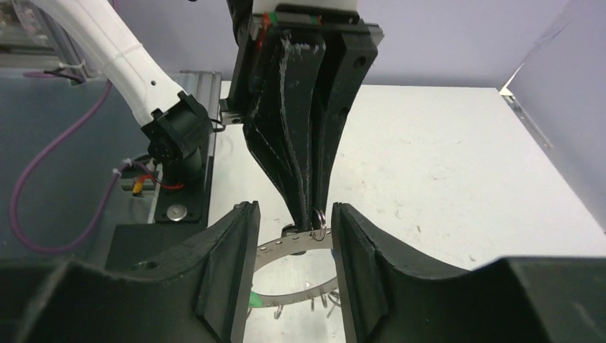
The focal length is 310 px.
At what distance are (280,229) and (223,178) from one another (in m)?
0.140

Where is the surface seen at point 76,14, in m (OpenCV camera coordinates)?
(-0.259, -0.180, 0.353)

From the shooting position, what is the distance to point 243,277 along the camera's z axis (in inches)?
4.82

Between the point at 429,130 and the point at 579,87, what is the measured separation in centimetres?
31.4

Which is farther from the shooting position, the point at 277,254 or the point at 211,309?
the point at 277,254

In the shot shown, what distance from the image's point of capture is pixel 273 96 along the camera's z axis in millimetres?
180

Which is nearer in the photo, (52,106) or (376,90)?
(52,106)

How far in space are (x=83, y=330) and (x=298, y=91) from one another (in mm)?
141

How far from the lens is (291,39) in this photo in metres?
0.144

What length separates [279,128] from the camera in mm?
199

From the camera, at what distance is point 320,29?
0.153m

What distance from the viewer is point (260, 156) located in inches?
8.61

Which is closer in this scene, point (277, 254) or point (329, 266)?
point (277, 254)

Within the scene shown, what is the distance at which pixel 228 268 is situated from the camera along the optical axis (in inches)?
3.90

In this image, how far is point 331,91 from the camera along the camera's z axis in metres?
0.172

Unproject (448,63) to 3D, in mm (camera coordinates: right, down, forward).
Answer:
(363, -264, 758)

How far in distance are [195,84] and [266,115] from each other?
1.834ft
